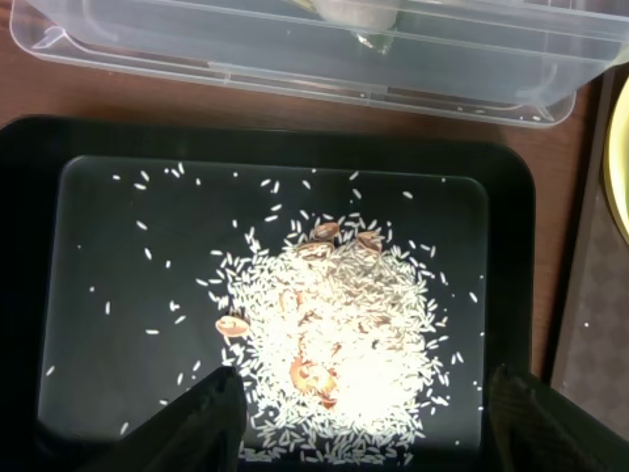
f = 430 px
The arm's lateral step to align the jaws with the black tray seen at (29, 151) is 0.171 m left.
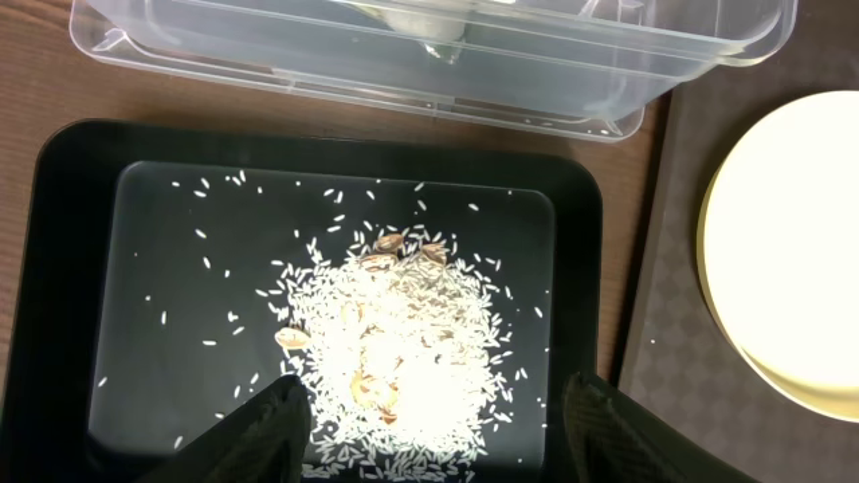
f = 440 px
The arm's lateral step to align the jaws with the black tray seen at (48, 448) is 0.187 m left.
